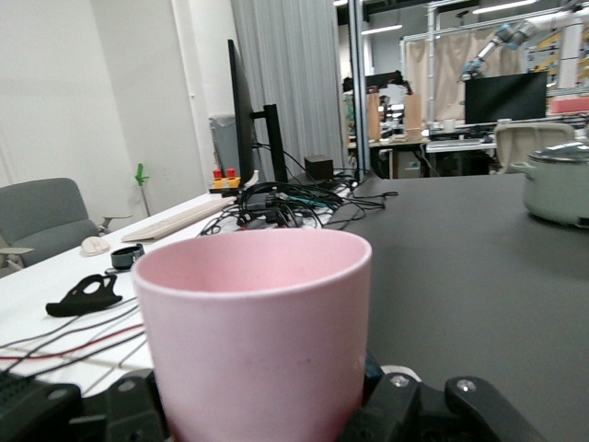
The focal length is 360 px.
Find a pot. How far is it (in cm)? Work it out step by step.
Pixel: (557, 169)
Opposite edges: (549, 147), (549, 219)
Span in the image = 219 - 147 = 72 px
Real span ≈ 15.4 cm
Distance from the camera = focal length × real span / span in the image = 360 × 15.4 / 72 = 77.0 cm
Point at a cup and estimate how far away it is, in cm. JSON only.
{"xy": [256, 315], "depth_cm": 7.6}
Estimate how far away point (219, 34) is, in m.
2.409
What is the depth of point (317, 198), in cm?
108.5
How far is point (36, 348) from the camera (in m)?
0.531
